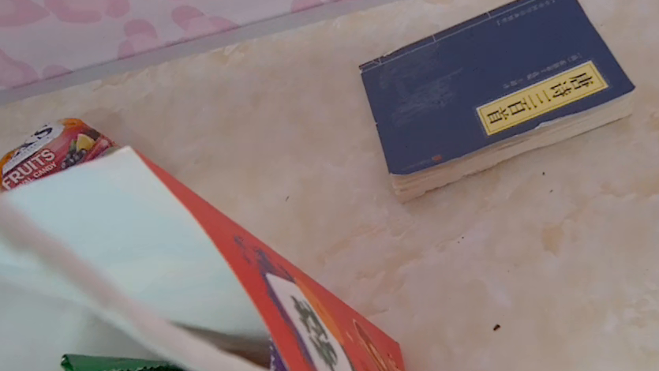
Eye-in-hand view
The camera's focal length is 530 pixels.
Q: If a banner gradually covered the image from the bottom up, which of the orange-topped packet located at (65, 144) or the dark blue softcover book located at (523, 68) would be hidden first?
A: the orange-topped packet
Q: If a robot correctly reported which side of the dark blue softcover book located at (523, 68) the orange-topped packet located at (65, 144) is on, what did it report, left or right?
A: left
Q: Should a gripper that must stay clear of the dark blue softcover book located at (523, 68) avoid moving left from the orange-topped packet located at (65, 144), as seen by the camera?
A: no
